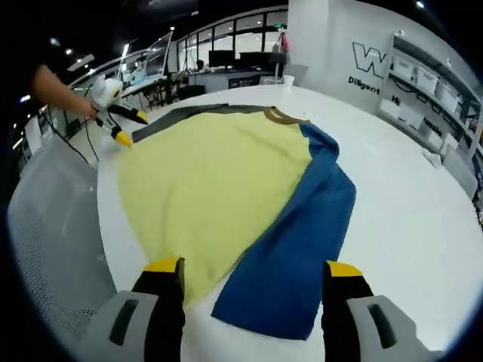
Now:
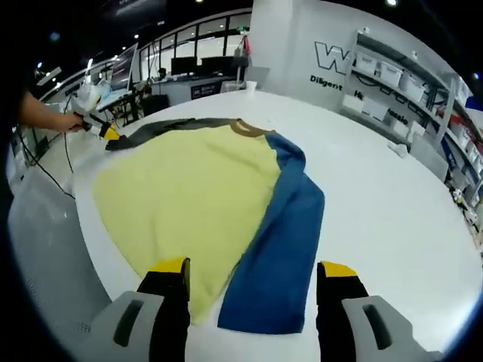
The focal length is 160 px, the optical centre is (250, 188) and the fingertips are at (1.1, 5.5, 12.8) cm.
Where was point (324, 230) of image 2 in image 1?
[352, 225]
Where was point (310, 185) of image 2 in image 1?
[342, 177]
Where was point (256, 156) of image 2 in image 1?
[289, 145]
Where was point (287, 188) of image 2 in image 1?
[317, 177]
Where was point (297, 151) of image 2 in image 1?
[332, 142]
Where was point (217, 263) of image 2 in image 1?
[225, 250]
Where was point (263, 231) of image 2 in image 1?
[284, 217]
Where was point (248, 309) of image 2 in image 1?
[250, 303]
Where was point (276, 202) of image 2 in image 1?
[303, 189]
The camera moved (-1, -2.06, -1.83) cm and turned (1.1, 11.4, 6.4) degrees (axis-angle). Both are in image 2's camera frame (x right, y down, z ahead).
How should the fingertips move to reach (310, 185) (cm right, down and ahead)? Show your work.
Match in image 1: (342, 177)
Lens distortion: too large to triangulate
Depth by eye ≈ 26.8 cm
Right of the camera ≈ 10.5 cm
Down from the camera ≈ -0.5 cm
From the fingertips = (right, down, depth) − fingertips = (10.5, -0.5, 26.8) − (1.1, 5.5, 12.8) = (9.4, -6.0, 14.0) cm
Between the fingers? no
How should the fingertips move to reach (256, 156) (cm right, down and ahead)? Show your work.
Match in image 1: (289, 145)
Lens distortion: too large to triangulate
Depth by eye ≈ 32.8 cm
Right of the camera ≈ 1.1 cm
Down from the camera ≈ -6.7 cm
From the fingertips = (right, down, depth) − fingertips = (1.1, -6.7, 32.8) − (1.1, 5.5, 12.8) = (0.0, -12.2, 20.0) cm
Between the fingers? no
